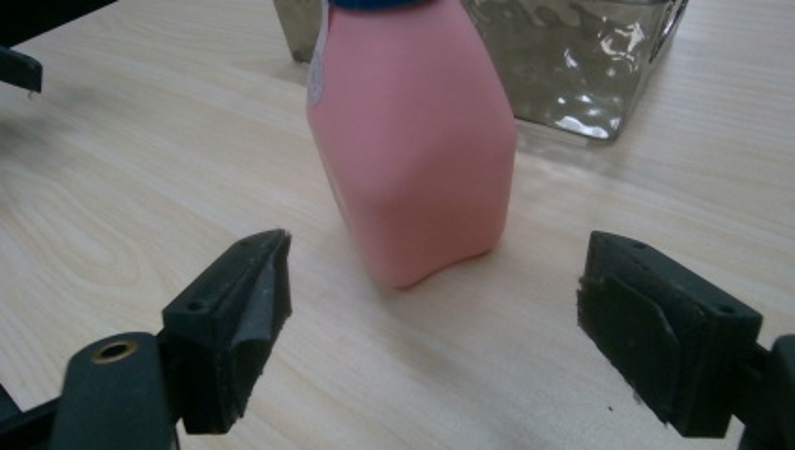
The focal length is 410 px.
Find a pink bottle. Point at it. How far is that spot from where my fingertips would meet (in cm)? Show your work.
Where the fingertips would meet: at (429, 248), depth ≈ 11.2 cm
Pink bottle: at (413, 124), depth ≈ 12.4 cm
Forward = object depth - fingertip depth = 12.4 - 11.2 = 1.2 cm
Right of the fingertips ≈ -0.4 cm
Down from the fingertips ≈ -3.7 cm
Distance = √(forward² + right² + down²) = √(1.2² + (-0.4)² + (-3.7)²) = 3.9 cm
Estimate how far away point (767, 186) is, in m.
0.196
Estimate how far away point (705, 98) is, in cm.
24.6
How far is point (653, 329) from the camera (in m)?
0.073
